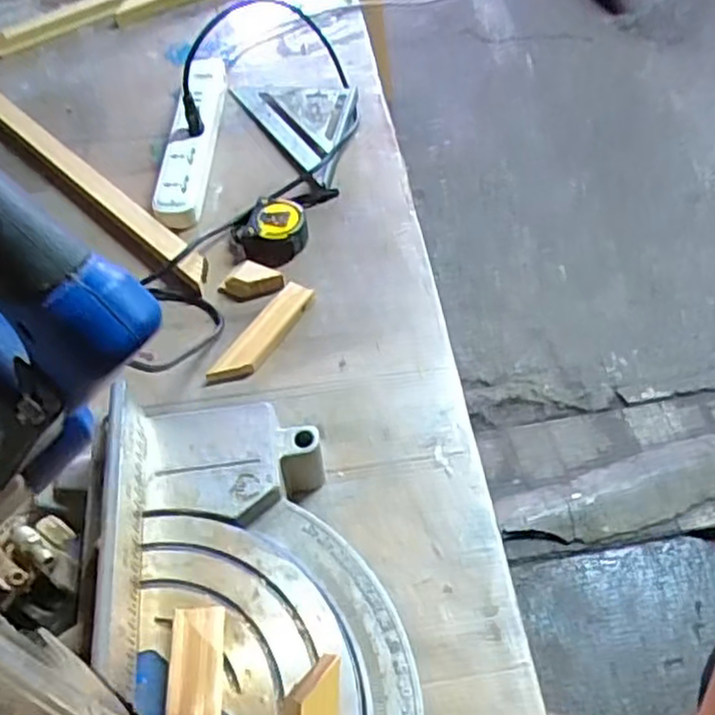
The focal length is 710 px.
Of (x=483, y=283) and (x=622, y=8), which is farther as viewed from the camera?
(x=622, y=8)

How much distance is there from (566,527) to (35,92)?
1171mm

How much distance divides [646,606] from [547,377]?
0.528m

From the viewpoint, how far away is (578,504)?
1413 millimetres

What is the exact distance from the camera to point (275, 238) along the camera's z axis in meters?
0.789

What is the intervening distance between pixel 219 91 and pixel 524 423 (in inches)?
37.40

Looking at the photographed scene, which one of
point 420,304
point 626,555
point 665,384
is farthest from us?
point 665,384

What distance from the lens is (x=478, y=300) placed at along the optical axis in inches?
70.26

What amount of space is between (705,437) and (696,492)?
0.140 metres

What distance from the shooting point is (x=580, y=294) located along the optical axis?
181.8cm

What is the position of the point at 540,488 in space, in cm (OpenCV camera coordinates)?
(37.0, 26.5, 144.7)

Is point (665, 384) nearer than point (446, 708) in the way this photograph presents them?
No

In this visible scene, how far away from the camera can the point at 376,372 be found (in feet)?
2.349

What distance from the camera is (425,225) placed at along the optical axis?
6.244 feet

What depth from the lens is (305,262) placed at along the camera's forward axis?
2.605 feet

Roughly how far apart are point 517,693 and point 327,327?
0.380 meters

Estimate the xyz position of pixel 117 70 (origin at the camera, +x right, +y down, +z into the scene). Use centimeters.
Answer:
(-35.1, -42.0, 104.5)

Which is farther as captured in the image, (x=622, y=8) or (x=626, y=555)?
(x=622, y=8)

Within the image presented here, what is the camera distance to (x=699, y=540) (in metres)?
1.399

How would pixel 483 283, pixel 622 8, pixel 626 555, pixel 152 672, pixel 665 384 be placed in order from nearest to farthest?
pixel 152 672 → pixel 626 555 → pixel 665 384 → pixel 483 283 → pixel 622 8

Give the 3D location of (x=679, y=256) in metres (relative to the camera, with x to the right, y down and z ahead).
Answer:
(0.848, -0.265, 1.880)

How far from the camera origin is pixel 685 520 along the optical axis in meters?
1.415

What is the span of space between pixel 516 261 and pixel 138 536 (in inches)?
59.76
